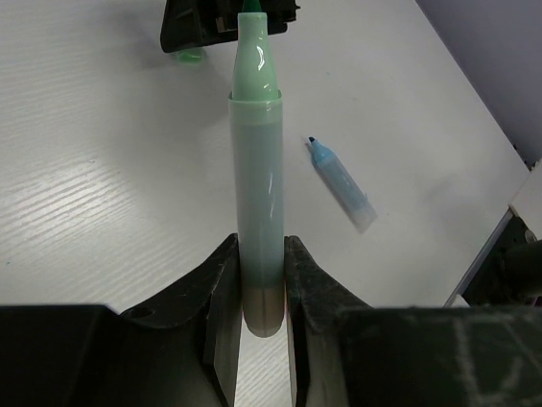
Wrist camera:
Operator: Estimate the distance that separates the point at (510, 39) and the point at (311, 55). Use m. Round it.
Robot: About 0.39 m
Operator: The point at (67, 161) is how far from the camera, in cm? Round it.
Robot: About 26 cm
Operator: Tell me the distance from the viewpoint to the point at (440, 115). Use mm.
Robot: About 521 mm
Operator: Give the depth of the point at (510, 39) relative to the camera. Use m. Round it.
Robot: About 0.59 m
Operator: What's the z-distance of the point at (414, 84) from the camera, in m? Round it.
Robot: About 0.52 m
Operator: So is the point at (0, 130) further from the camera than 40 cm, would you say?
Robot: No
